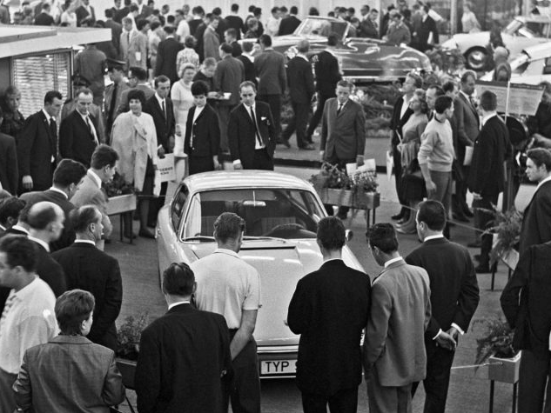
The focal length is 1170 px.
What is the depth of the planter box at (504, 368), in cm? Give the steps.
Edges: (487, 367), (519, 367)
Physical size ≈ 25.0 cm
Size in the image = 519 - 487 = 32 px
Distance from the camera = focal length × physical size / size in the image = 1170 × 25.0 / 32 = 914.1 cm
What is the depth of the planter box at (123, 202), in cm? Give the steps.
Edges: (106, 207), (137, 201)
Physical size ≈ 40.3 cm
Size in the image = √((137 - 106)² + (207 - 201)²) = 32 px
Distance from the camera = focal length × physical size / size in the image = 1170 × 40.3 / 32 = 1473.5 cm
